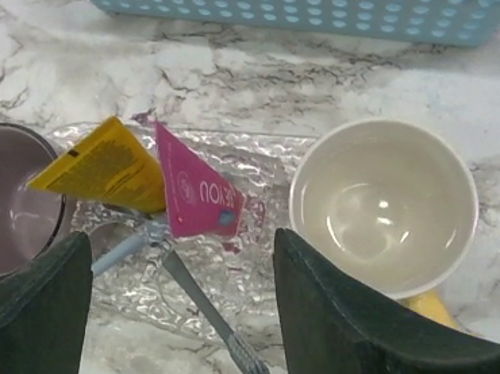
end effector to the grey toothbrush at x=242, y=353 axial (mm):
50
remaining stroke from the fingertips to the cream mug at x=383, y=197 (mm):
118
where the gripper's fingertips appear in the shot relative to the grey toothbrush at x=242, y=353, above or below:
above
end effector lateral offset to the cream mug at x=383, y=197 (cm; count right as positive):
+12
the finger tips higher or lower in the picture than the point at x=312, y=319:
higher
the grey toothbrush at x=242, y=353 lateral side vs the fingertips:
right
